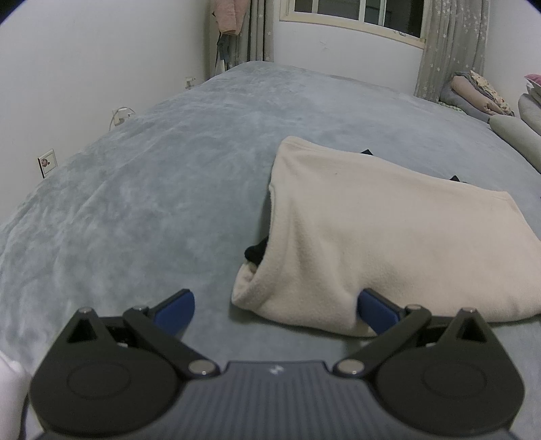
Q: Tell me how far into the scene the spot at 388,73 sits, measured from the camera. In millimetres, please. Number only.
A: 1886
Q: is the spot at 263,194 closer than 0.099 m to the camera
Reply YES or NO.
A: NO.
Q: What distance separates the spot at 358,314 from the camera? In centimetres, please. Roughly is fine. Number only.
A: 14
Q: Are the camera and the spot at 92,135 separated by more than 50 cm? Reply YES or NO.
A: YES.
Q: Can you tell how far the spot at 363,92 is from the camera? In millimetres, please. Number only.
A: 809
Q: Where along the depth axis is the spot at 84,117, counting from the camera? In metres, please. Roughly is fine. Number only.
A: 0.82
